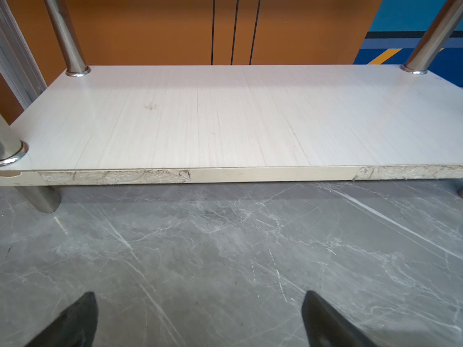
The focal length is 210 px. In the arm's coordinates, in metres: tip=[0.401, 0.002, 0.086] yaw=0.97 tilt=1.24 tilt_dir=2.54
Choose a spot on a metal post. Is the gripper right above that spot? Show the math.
Metal post: pixel (78, 69)
Spot straight below the gripper: (198, 341)
Gap right in the image: about -0.156 m
Gap up in the image: about 0.262 m
Image right, in the arm's axes = (cos(yaw), sin(yaw)) = (cos(0.97), sin(0.97)) = (0.565, 0.825)
Image up, in the arm's axes = (-sin(yaw), cos(yaw)) = (-0.825, 0.565)
Move = gap right * image right + gap up * image up = -0.156 * (0.565, 0.825) + 0.262 * (-0.825, 0.565) = (-0.304, 0.019) m
New position = tip + move = (0.401, 0.002) + (-0.304, 0.019) = (0.097, 0.021) m
Length of the move = sqrt((-0.304)^2 + 0.019^2) = 0.305 m
Lined up (within 0.02 m)? 0.305 >= 0.02, so no
